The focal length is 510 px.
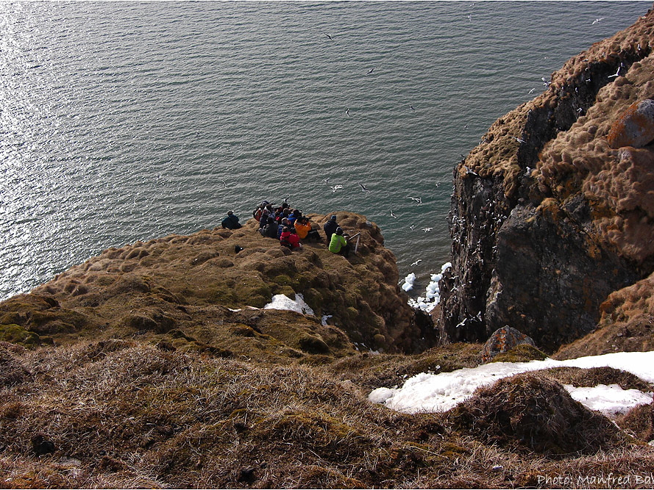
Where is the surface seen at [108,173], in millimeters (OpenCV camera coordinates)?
(-25819, -8437, 60322)

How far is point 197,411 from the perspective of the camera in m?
13.0

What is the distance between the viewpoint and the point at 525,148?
34.3 metres

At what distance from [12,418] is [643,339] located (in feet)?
69.6

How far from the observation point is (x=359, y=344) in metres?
30.4

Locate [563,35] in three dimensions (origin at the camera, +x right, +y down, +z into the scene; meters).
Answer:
(34.65, -30.78, 75.88)

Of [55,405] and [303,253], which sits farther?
[303,253]

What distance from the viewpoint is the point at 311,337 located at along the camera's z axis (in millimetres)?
24570

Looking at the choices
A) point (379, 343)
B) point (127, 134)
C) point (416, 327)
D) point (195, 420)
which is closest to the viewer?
point (195, 420)

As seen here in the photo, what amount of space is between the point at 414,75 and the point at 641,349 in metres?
60.1

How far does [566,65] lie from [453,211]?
1354cm

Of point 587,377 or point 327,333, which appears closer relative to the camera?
point 587,377

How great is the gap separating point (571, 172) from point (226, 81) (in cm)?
5892

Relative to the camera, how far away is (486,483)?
10.2 m

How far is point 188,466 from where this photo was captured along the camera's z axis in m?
11.1

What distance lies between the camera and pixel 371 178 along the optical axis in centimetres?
5899

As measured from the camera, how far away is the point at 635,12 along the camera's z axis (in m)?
76.0

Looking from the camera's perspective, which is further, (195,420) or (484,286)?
(484,286)

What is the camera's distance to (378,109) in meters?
67.9

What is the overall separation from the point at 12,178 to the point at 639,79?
60735mm

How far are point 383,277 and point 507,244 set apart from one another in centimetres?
1087

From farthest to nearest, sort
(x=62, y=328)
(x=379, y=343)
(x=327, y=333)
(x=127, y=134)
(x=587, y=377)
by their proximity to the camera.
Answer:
(x=127, y=134)
(x=379, y=343)
(x=327, y=333)
(x=62, y=328)
(x=587, y=377)

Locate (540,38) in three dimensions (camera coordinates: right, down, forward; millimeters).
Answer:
(31644, -30673, 76648)
